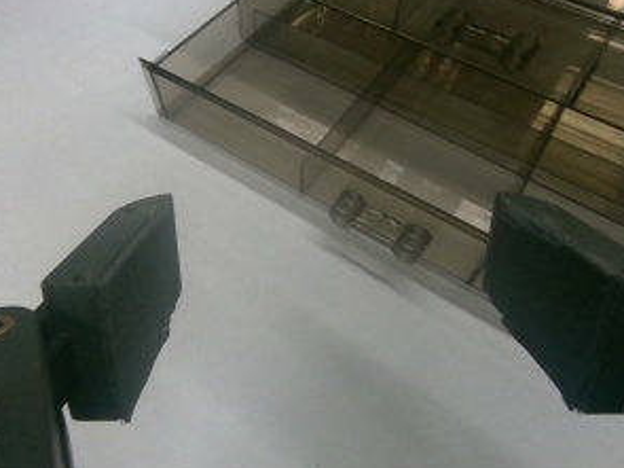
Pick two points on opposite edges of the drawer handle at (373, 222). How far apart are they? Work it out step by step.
True size ≈ 3.4 cm
Edge pixels: (334, 202), (424, 249)
Size in the image = sqrt((424 - 334)^2 + (249 - 202)^2) = 102 px
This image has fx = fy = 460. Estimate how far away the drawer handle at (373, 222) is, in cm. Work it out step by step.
Distance from the camera = focal length * true size / size in the image = 460 * 3.4 / 102 = 15.3 cm
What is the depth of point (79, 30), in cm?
23.9
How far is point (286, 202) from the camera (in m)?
0.18
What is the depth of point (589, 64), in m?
0.15
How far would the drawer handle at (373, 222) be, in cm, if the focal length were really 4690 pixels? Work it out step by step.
Distance from the camera = focal length * true size / size in the image = 4690 * 3.4 / 102 = 156.3 cm
